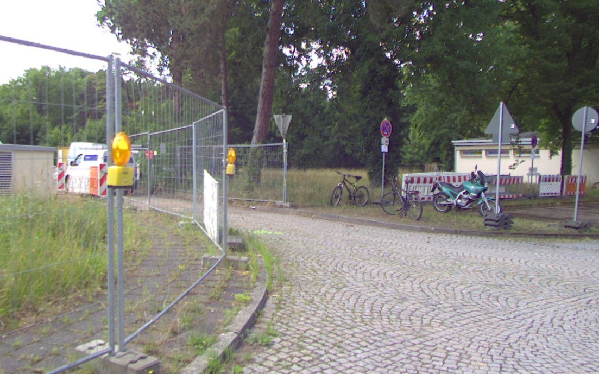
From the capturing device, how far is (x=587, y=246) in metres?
11.7

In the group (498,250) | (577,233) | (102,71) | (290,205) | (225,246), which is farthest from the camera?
(102,71)

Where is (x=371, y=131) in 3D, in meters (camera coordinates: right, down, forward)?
(3.01, -2.31, 23.87)

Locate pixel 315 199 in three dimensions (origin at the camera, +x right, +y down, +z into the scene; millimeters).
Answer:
(471, 391, 17893)

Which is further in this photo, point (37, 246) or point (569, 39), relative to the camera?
point (569, 39)

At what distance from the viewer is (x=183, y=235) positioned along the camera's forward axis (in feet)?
28.6

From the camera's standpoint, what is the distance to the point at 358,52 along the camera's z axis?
23387mm

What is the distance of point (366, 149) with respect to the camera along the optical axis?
980 inches

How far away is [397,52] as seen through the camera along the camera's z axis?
74.3 ft

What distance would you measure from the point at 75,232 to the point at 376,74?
58.5ft

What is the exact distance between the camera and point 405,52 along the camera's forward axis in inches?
840

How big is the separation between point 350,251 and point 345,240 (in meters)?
1.31

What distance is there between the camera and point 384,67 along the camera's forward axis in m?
20.8

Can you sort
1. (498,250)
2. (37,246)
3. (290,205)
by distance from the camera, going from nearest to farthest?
(37,246)
(498,250)
(290,205)

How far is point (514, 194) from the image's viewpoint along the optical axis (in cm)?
2523

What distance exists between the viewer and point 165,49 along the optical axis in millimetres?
17138

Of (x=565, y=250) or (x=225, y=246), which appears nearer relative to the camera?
(x=225, y=246)

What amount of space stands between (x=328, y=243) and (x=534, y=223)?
7.46 metres

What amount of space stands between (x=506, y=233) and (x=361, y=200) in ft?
20.2

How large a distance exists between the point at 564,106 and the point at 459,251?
77.9 ft

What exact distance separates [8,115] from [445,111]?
5669cm

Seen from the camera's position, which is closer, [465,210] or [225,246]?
[225,246]

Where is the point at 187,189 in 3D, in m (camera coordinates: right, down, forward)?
(-4.57, 0.11, 21.62)
